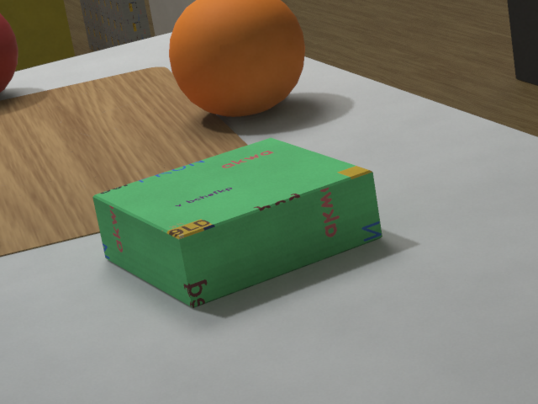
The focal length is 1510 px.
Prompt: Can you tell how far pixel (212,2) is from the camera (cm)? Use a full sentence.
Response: The distance from the camera to pixel (212,2) is 76.5 centimetres.

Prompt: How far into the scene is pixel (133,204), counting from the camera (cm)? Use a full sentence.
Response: From the viewpoint of this photo, pixel (133,204) is 58.9 centimetres away.

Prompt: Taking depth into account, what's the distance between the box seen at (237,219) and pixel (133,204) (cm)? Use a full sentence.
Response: The segment joining the box seen at (237,219) and pixel (133,204) has a length of 5.3 centimetres.

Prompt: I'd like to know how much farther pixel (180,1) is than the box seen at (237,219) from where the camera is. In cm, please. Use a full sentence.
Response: In this image, pixel (180,1) is behind the box seen at (237,219) by roughly 189.2 centimetres.

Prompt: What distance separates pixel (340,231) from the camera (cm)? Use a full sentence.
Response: The camera's distance to pixel (340,231) comes out to 58.0 centimetres.

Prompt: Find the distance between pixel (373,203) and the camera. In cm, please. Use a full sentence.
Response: Pixel (373,203) is at a depth of 58.5 centimetres.

